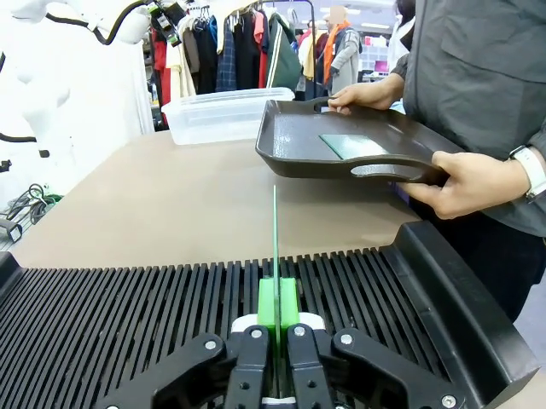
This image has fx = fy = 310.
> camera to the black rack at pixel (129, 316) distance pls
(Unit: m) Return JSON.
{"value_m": 0.218}
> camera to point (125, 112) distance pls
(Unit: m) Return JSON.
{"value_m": 1.744}
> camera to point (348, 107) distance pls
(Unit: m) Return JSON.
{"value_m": 0.622}
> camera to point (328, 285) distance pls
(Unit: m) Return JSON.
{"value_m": 0.248}
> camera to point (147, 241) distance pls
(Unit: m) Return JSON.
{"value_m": 0.355}
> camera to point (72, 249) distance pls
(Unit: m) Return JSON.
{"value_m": 0.343}
